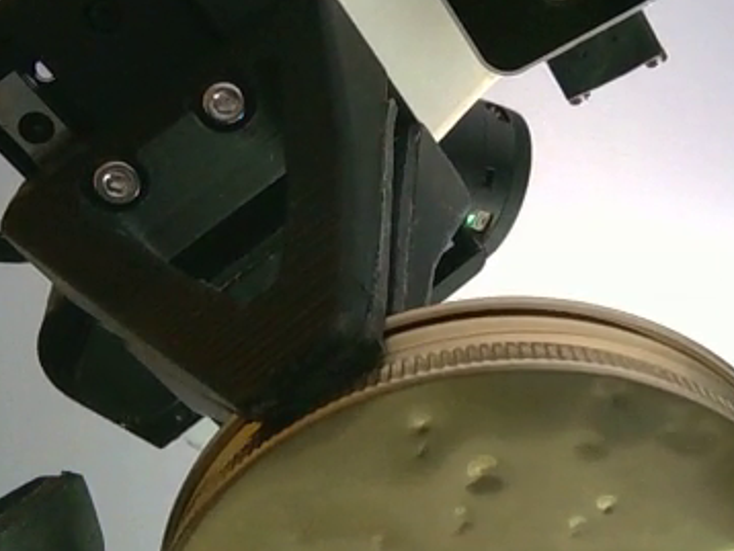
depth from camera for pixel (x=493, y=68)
0.165 m
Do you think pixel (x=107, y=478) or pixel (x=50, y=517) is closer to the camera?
Pixel (x=50, y=517)
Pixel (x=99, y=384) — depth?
0.249 m
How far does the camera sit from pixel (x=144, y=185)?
0.137 m
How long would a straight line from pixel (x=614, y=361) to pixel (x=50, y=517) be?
0.062 m
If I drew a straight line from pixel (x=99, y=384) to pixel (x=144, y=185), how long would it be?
0.129 m
